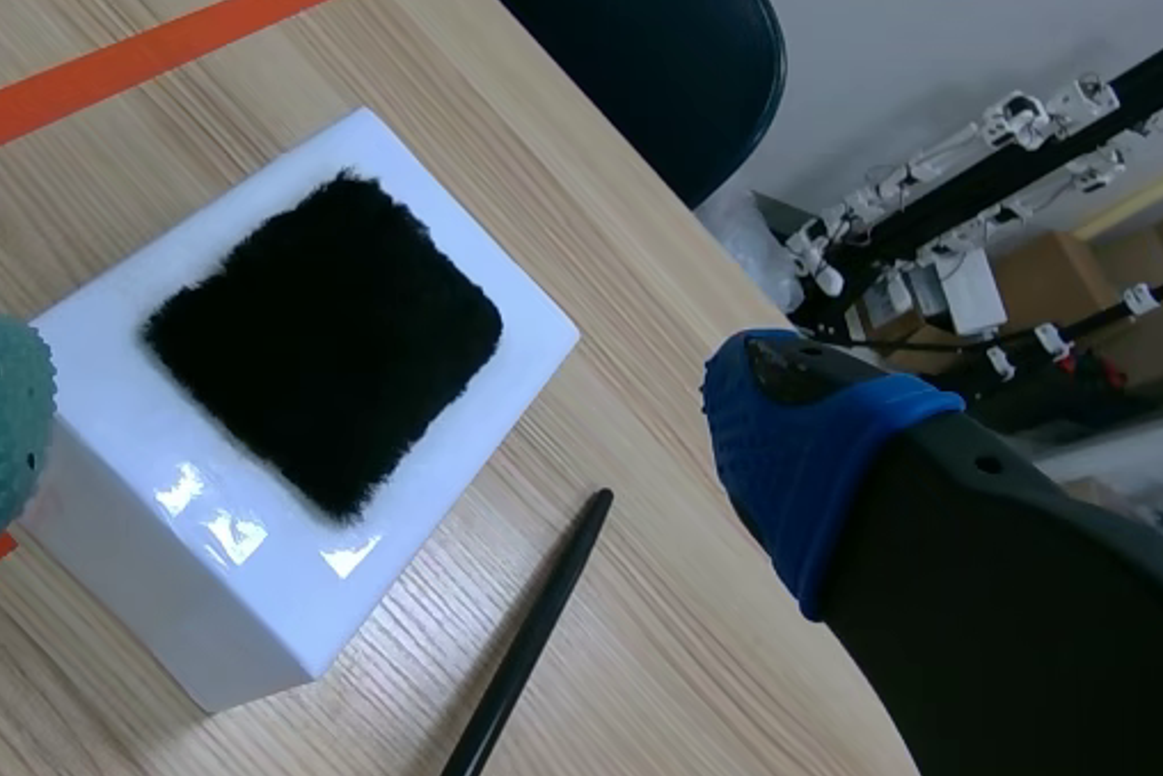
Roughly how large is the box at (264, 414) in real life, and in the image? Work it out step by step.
Physical span ≈ 16.7 cm
Edge pixels: (84, 586), (471, 219)
Span in the image = √((471 − 84)² + (586 − 219)²) = 533 px
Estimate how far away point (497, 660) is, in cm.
33.1
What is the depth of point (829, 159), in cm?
169.2
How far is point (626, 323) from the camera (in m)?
0.447
